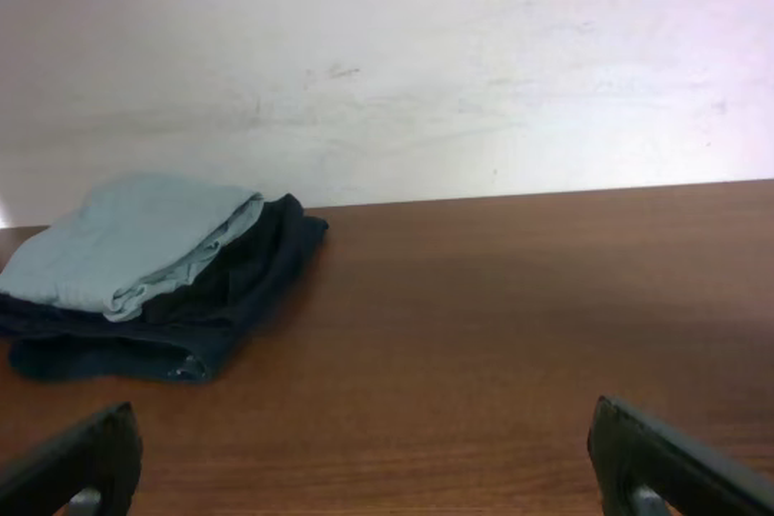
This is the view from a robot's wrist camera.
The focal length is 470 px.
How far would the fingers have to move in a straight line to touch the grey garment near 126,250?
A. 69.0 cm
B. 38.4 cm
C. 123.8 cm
B

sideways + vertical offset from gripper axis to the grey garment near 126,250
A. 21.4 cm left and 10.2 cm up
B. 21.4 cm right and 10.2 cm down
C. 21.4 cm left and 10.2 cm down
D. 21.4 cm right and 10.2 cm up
C

